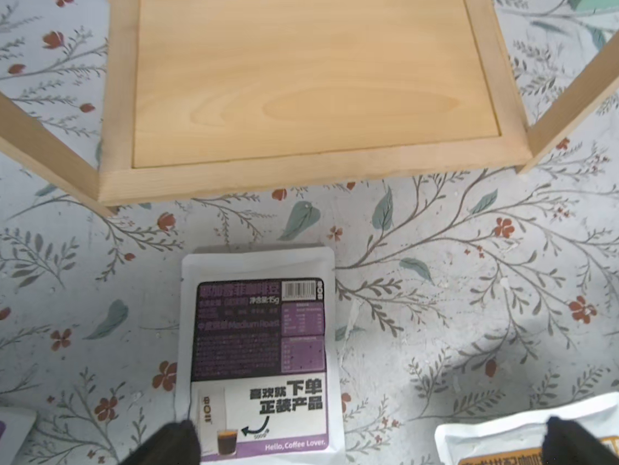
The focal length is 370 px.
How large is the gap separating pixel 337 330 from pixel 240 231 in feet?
0.30

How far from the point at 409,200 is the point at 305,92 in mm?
104

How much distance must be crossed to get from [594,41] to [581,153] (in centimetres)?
11.2

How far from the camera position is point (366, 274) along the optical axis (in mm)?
248

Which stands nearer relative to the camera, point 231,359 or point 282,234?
point 231,359

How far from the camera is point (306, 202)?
266 mm

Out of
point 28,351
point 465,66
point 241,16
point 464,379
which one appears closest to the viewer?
point 464,379

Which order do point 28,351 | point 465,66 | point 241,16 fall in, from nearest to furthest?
1. point 28,351
2. point 465,66
3. point 241,16

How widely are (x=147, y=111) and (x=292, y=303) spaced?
0.511ft

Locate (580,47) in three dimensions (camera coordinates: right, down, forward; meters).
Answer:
(0.241, -0.154, 0.294)

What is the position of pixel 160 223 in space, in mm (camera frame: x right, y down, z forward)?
(-97, -6, 267)

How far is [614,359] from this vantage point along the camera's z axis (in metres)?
0.22

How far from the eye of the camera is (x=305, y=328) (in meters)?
0.23

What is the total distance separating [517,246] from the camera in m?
0.25

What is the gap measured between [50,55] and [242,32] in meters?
0.15

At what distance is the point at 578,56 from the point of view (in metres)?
0.29

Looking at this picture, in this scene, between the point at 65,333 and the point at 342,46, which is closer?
the point at 65,333

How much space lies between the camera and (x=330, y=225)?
26.0 centimetres

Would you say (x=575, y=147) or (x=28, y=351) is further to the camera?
(x=575, y=147)

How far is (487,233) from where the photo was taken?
25.1cm

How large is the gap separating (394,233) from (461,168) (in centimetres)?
6.3

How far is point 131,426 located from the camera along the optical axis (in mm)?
232

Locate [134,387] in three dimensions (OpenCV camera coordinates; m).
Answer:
(-0.101, 0.086, 0.238)
